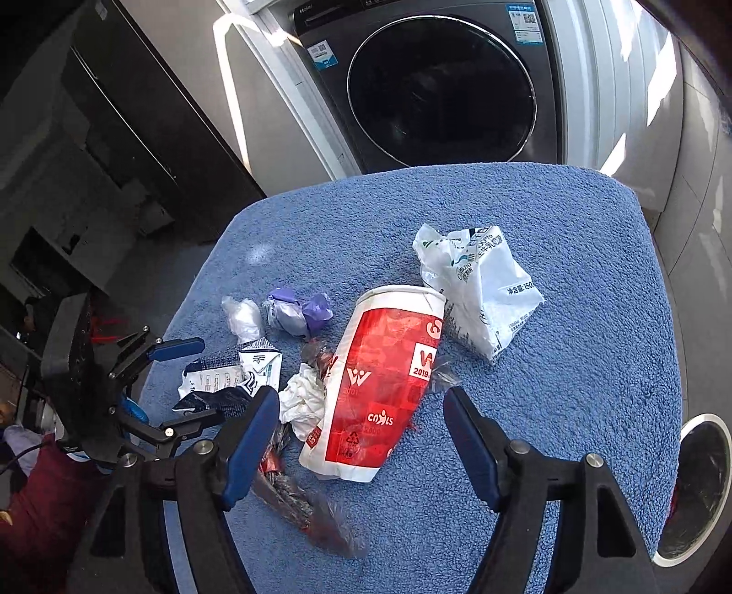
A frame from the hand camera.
The point at column 226, row 263 — depth?
[a] 73 mm
[b] 219 mm
[c] 379 mm
[d] 127 mm
c
The point at column 509, row 306 — depth?
[a] 167 mm
[b] 106 mm
[c] 262 mm
[d] 413 mm
a
The point at column 272, row 221 — depth?
[a] 380 mm
[b] 572 mm
[c] 860 mm
[d] 252 mm
a
The point at column 339, row 218 — depth?
[a] 315 mm
[b] 153 mm
a
The point at column 306, row 402 — depth?
[a] 266 mm
[b] 122 mm
[c] 180 mm
c
The point at column 564, row 262 — depth?
[a] 789 mm
[b] 1660 mm
[c] 178 mm
[d] 375 mm
c
